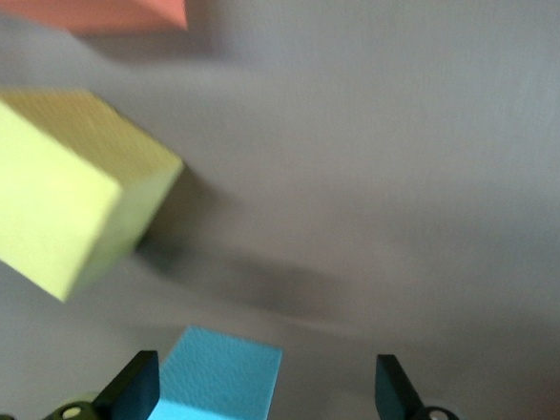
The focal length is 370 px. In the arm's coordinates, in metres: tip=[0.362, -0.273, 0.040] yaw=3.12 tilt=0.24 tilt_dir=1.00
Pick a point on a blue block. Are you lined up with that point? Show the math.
Blue block: pixel (212, 400)
Going straight down, the gripper lands at: (284, 315)
Error right in the picture ≈ -0.027 m
Error up in the picture ≈ -0.017 m
Picture right, in the arm's axes = (cos(yaw), sin(yaw)) = (cos(3.12), sin(3.12)) = (-1.000, 0.022)
Picture up, in the arm's axes = (-sin(yaw), cos(yaw)) = (-0.022, -1.000)
Move = error right · picture right + error up · picture up = -0.027 · (-1.000, 0.022) + (-0.017) · (-0.022, -1.000) = (0.027, 0.016) m
Target = tip + move = (0.362, -0.273) + (0.027, 0.016) = (0.389, -0.257) m
Length of the move = √(0.027² + 0.016²) = 0.031 m
Lined up (within 0.02 m)? 0.031 ≥ 0.02, so no
